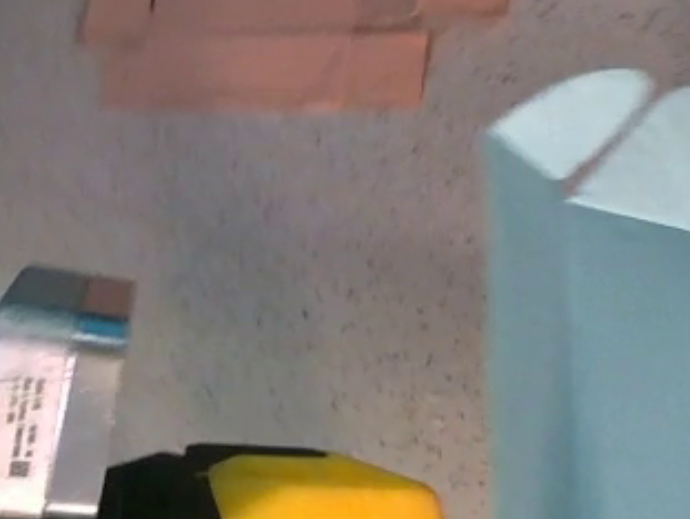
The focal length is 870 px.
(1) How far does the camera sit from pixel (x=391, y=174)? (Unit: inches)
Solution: 15.9
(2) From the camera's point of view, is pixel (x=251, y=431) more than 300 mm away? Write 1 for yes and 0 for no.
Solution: 1
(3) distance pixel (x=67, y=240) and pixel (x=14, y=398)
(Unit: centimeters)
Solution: 38.3
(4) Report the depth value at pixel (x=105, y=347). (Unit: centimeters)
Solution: 17.0
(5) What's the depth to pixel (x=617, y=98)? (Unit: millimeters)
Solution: 190
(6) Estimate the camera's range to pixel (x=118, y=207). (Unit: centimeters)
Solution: 51.5
